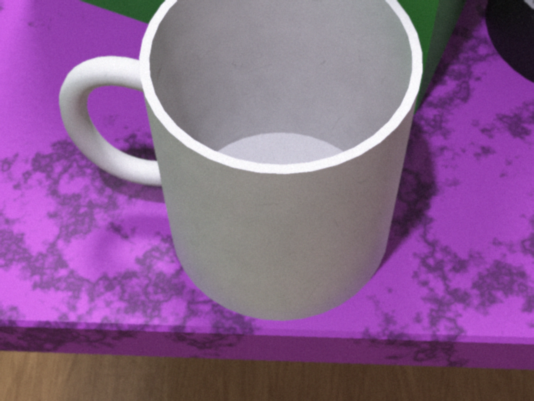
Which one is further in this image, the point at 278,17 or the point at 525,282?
the point at 525,282

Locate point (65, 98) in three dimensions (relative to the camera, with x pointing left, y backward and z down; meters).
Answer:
(0.071, -0.329, -0.036)

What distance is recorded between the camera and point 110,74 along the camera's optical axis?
0.313 metres

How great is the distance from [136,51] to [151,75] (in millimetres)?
139

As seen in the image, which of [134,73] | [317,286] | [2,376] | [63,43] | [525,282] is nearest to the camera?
[134,73]

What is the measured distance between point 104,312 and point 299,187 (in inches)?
4.80

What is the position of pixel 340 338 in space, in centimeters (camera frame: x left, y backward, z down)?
(-2.9, -36.2, 5.4)

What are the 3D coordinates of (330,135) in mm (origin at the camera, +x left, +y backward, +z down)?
(-27, -396, -28)

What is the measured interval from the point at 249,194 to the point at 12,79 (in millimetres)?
188

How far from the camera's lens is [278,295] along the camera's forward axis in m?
0.344

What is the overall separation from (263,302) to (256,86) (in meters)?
0.088

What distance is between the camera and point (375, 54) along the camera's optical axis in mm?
334

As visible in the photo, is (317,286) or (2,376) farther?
(2,376)

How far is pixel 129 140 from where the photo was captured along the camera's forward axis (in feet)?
1.341

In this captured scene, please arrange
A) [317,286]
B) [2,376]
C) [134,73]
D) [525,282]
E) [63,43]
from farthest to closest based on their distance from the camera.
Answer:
[2,376], [63,43], [525,282], [317,286], [134,73]

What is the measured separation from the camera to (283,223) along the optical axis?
299 mm

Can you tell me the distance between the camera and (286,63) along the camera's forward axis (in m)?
0.365

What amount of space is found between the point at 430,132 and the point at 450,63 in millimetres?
41

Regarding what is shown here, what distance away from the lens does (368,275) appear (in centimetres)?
36.5

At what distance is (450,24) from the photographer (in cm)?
41.9

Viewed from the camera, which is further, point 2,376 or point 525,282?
point 2,376

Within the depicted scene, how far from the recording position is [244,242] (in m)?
0.313

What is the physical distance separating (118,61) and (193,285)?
10.2 cm
